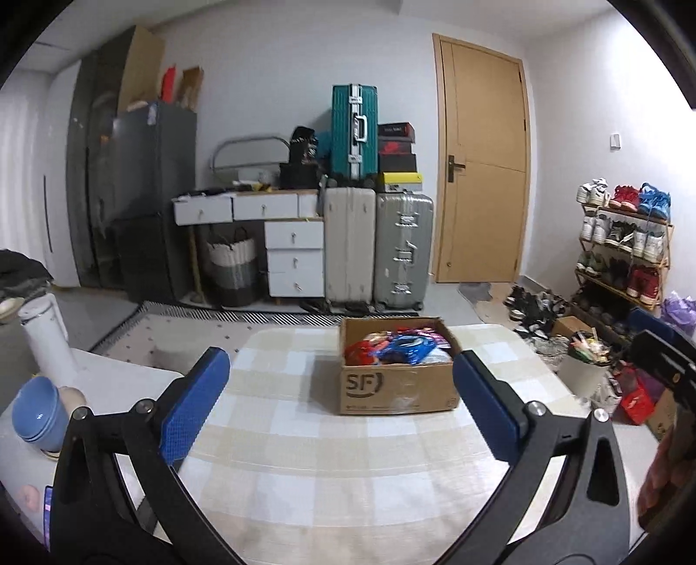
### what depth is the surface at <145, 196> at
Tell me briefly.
Maybe 1.82 m.

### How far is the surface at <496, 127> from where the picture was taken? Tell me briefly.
About 2.27 m.

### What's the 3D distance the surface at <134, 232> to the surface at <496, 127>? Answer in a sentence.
I get 3.88 m.

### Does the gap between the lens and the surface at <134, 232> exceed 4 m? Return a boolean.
False

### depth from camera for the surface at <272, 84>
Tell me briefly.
Approximately 2.02 m.

